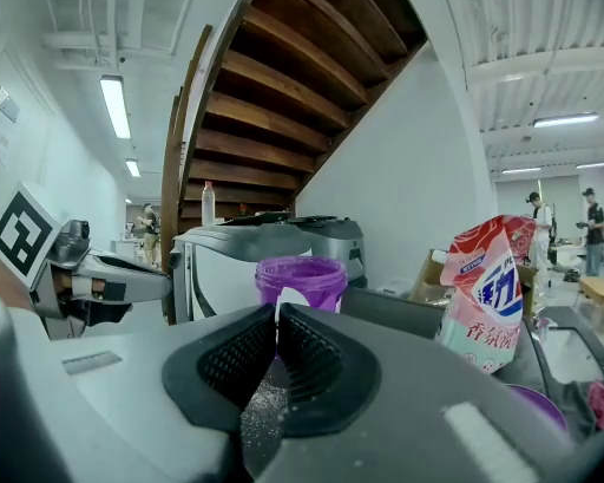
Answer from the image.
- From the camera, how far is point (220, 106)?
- Close to 0.818 m.
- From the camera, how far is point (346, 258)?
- Close to 1.158 m.
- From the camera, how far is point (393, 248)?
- Close to 1.318 m.
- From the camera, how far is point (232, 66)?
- Close to 0.631 m.
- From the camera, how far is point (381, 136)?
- Close to 1.219 m.
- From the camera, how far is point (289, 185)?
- Close to 1.796 m.
